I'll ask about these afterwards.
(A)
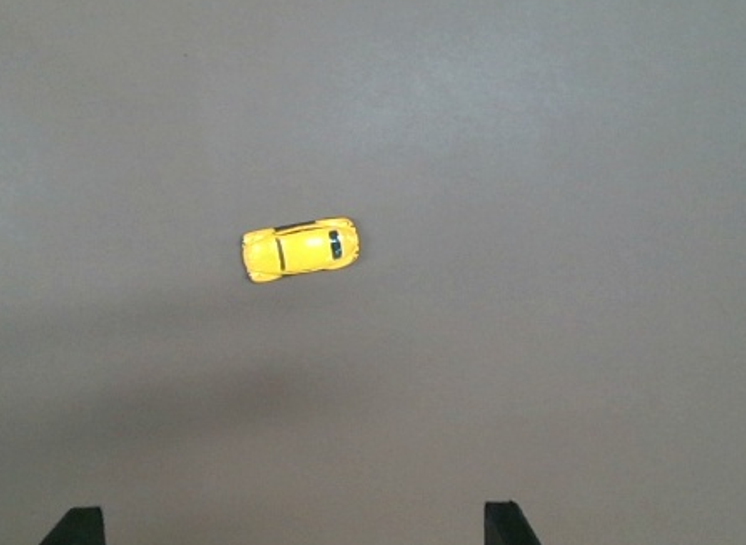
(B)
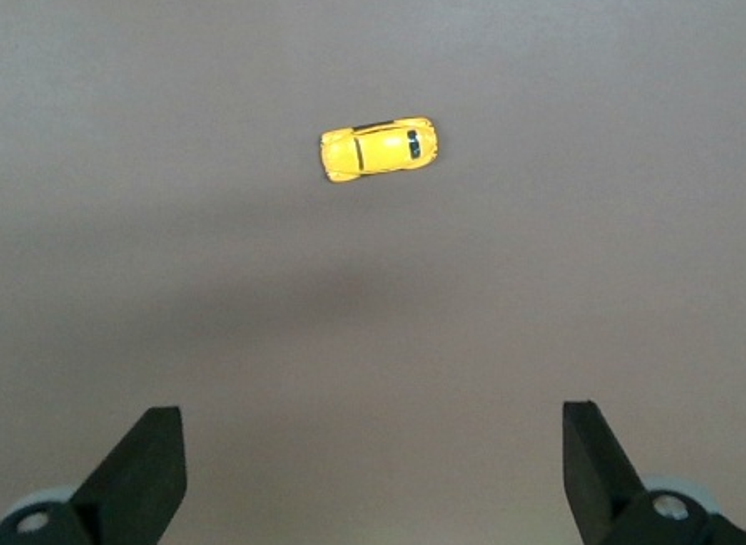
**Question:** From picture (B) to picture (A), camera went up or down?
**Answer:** Up.

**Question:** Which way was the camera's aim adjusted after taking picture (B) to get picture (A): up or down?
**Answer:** Up.

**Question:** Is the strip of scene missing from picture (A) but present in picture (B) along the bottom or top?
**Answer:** Bottom.

